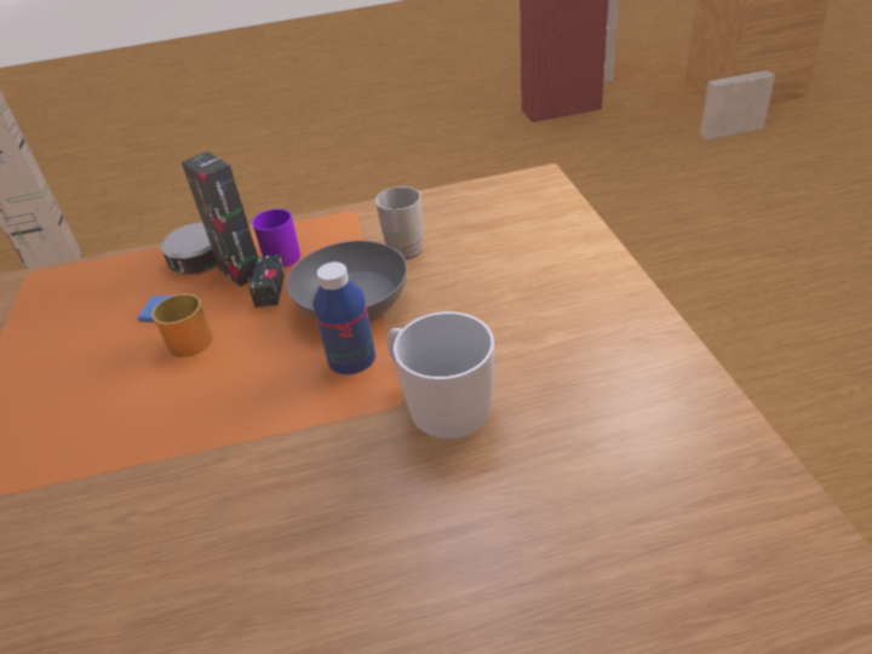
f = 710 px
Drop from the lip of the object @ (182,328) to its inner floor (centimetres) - 4 centimetres
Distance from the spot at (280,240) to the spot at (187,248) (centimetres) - 13 centimetres
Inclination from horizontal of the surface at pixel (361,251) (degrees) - 69 deg
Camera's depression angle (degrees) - 40 deg
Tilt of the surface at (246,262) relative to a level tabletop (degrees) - 90 deg
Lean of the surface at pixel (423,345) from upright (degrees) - 4 deg
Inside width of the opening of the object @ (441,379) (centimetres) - 9 centimetres
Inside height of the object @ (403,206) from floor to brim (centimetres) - 8 centimetres
